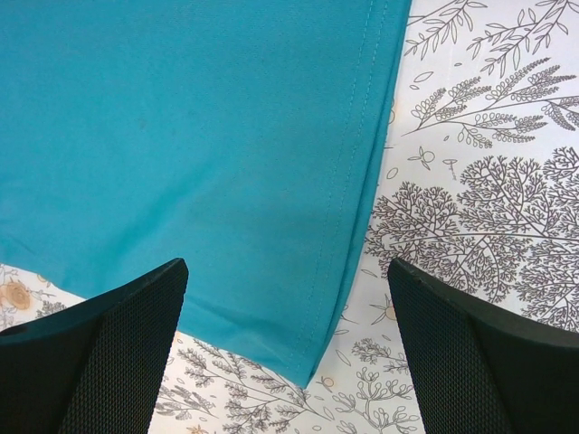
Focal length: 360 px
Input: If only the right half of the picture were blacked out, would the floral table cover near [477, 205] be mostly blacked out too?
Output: Yes.
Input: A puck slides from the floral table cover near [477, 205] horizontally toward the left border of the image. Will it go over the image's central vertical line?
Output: Yes.
